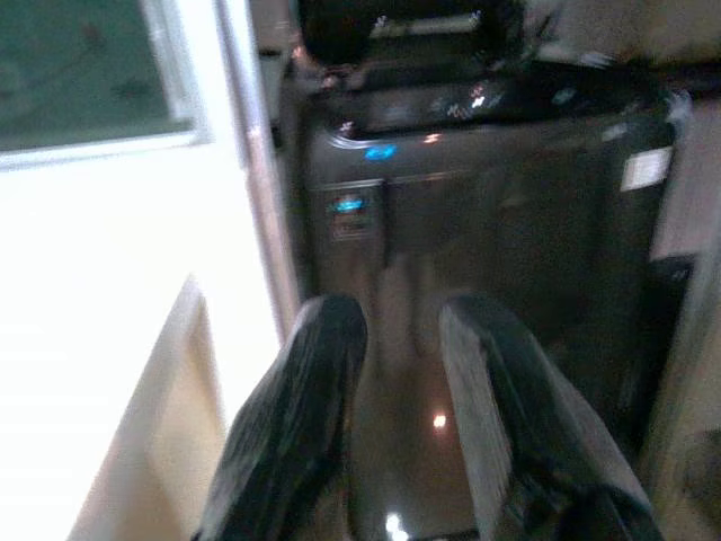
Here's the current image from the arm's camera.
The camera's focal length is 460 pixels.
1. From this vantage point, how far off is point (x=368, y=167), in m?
Roughly 0.581 m.
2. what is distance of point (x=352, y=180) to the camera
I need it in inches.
Roughly 23.0 in.
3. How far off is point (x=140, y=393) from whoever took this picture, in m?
Roughly 0.301 m.
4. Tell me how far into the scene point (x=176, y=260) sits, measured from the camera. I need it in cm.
Roughly 43.5 cm.
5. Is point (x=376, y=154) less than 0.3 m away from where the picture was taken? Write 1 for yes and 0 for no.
0
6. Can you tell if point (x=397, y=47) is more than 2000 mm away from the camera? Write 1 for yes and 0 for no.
0
